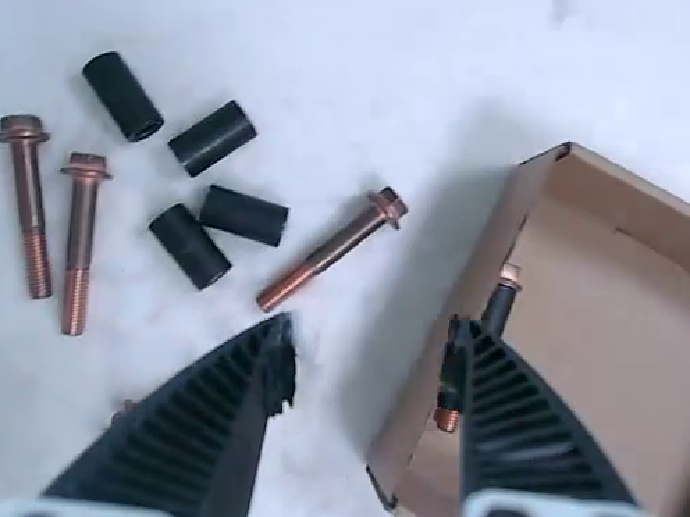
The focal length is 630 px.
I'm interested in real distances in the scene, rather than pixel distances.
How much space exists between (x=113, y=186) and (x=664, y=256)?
245mm

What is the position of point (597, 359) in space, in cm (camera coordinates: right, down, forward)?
(11.2, 4.5, 28.4)

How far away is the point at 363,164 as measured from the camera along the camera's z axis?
0.897 ft

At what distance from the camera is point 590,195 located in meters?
0.26

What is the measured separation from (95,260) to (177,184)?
0.05 metres

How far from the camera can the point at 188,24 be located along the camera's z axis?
0.27 m

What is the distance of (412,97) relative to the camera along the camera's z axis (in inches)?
10.92

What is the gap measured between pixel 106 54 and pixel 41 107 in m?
0.04

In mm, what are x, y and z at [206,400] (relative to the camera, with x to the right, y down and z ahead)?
(-23, 23, 104)

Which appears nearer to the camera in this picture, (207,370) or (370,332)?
(207,370)

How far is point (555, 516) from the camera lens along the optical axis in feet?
0.25

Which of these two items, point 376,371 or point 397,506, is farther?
point 376,371

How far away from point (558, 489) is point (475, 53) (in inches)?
9.23

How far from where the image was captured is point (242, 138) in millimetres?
254

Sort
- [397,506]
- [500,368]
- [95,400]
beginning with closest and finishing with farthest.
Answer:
[500,368], [397,506], [95,400]

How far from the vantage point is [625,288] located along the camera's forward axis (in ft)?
0.94

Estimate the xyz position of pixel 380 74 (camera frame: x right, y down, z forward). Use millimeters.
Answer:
(16, -82, 276)

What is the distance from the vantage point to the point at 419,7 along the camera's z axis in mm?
279

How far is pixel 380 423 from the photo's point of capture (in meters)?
0.27

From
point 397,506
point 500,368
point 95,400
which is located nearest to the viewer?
point 500,368

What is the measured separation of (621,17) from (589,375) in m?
0.17

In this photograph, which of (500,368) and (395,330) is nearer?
(500,368)

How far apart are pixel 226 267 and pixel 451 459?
125mm
